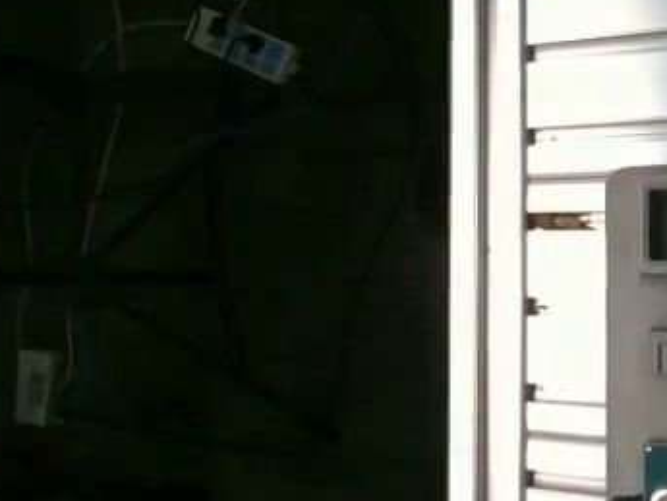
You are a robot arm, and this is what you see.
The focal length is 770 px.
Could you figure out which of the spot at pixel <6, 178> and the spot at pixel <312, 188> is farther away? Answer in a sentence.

Between the spot at pixel <6, 178> and the spot at pixel <312, 188>, the object deeper in the scene is the spot at pixel <6, 178>.

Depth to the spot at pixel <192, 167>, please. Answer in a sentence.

Along the camera's viewing axis, the spot at pixel <192, 167> is 1.30 m out.

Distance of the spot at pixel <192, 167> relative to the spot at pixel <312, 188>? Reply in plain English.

Straight-line distance, the spot at pixel <312, 188> to the spot at pixel <192, 167>: 0.23 m.

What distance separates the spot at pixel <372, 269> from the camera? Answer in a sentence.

The camera is separated from the spot at pixel <372, 269> by 1.17 m.

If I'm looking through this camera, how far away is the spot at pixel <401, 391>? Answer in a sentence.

Measured from the camera, the spot at pixel <401, 391> is 1.15 m away.

